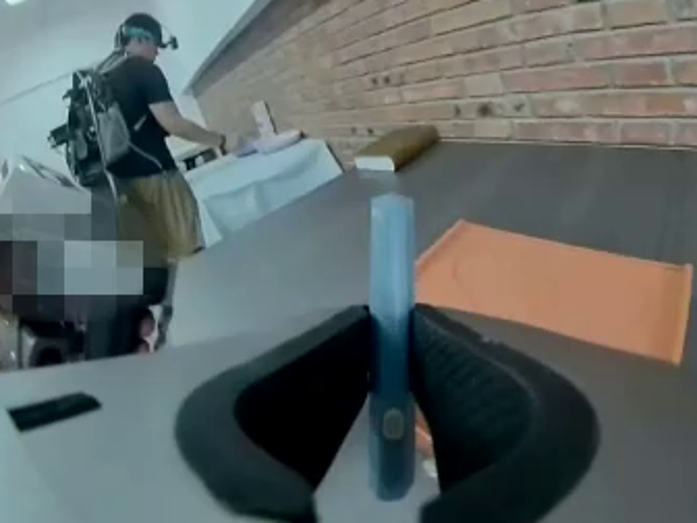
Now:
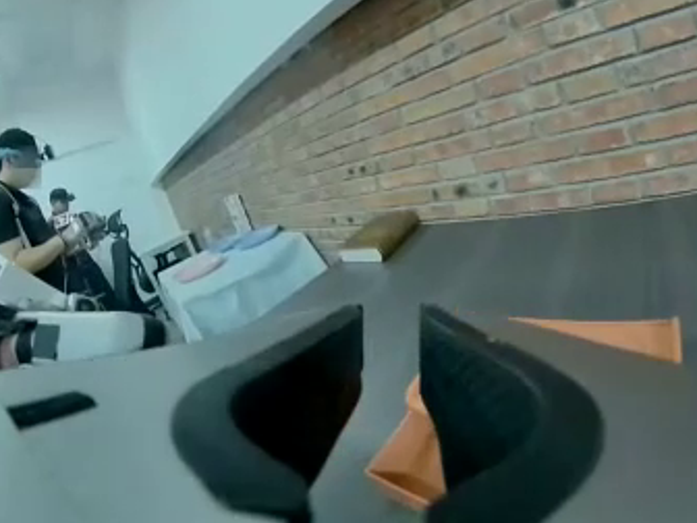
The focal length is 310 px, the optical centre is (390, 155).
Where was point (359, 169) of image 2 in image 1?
[383, 79]
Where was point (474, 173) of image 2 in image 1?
[500, 92]
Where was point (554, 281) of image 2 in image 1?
[564, 211]
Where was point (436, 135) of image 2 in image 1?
[465, 49]
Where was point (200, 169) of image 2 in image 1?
[228, 75]
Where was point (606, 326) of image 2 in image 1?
[609, 260]
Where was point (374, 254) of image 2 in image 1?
[388, 163]
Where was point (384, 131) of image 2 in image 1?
[411, 41]
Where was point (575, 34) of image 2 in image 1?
out of view
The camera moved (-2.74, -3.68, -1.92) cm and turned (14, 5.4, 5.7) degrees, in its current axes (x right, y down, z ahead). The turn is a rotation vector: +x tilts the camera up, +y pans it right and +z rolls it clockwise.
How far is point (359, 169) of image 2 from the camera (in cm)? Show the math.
Same point in image 1: (383, 79)
Lens distortion: small
Corrected for the turn = (383, 79) rotated by (-14, -5.4, -5.7) degrees = (350, 158)
Shift in y = 158 - 169 = -11 px
Pixels from centre = 158 - 155 = 3 px
Depth = (focal length * move down - pixels from centre * move ahead) / shift = (310 * (-3.68) - 3 * (-1.92)) / (-11) = (-1140.8 - (-5.76)) / (-11) = -1135.04 / (-11) = 103.2 cm
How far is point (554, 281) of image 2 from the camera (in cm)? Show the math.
Same point in image 1: (564, 211)
Lens distortion: too large to triangulate
Estimated depth ≈ 45.2 cm
